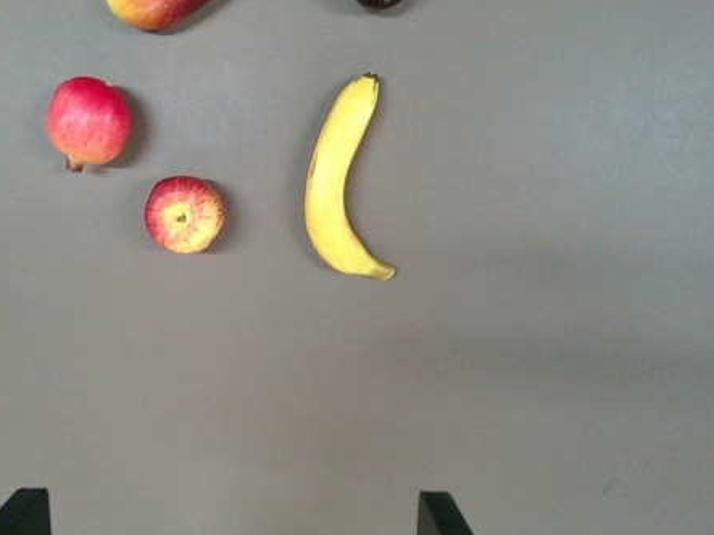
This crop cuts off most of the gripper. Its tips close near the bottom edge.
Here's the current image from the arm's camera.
How far to the left or right of where the gripper is pointing is the red-yellow apple at (182, 207) (inches)?

Maybe 2.8 in to the left.

According to the camera on the gripper, do we move up or down to point at the banana?

Up from the camera's view.

The gripper needs to line up with the banana; what side-to-side move does that take (inches)?

It's 2.8 in to the right.

Report the depth value at the banana. Use inches.

It's roughly 23.1 in from the lens.

